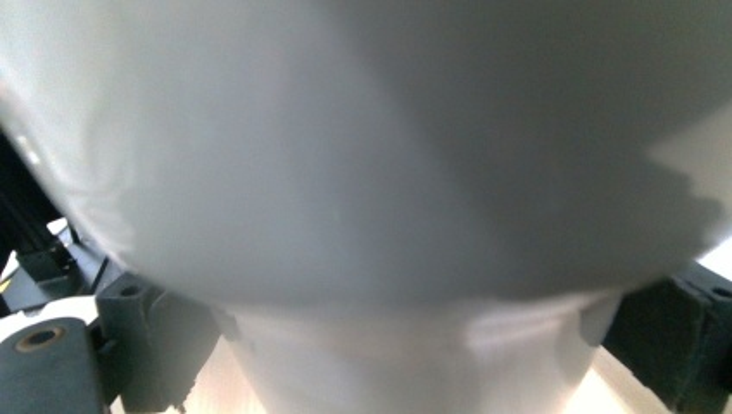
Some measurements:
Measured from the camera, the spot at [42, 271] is 1.30 m away.
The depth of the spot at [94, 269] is 1.39 m.
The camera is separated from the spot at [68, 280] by 1.33 m.
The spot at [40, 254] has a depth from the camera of 1.27 m.
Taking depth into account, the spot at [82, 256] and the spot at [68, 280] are 0.15 m apart.
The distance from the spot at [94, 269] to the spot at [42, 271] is 0.15 m.
